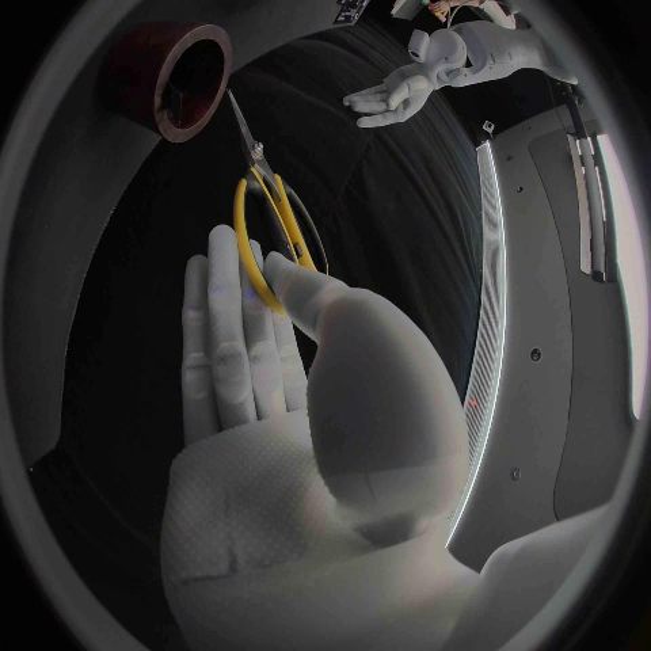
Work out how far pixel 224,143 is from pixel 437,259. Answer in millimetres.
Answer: 1136 mm
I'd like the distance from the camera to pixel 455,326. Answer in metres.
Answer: 1.026 m
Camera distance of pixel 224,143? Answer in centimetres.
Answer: 44.3 cm
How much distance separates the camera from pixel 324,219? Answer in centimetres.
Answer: 61.0 cm
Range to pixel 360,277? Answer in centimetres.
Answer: 68.0 cm
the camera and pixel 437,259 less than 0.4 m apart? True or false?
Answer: False
